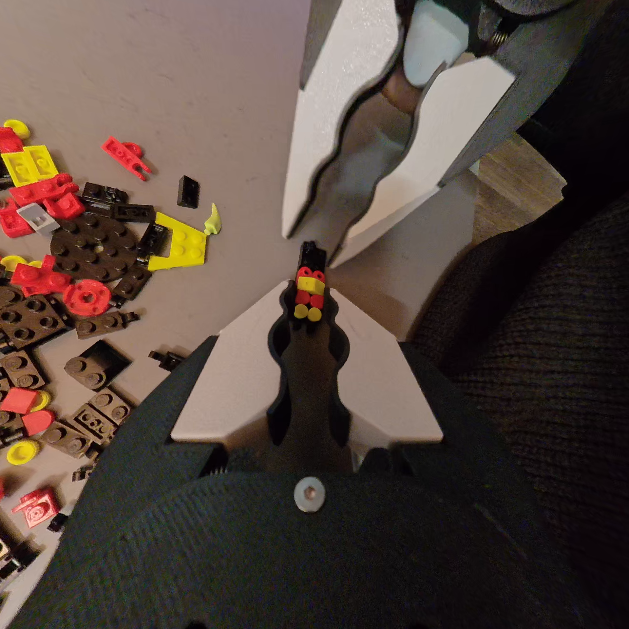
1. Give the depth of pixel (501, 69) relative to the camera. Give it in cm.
9.5 cm
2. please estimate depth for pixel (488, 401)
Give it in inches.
4.7 in
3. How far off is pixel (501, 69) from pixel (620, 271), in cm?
10.3 cm
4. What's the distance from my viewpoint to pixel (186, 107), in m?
0.155 m
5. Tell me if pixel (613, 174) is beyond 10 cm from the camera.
yes
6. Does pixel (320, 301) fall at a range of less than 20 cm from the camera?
yes
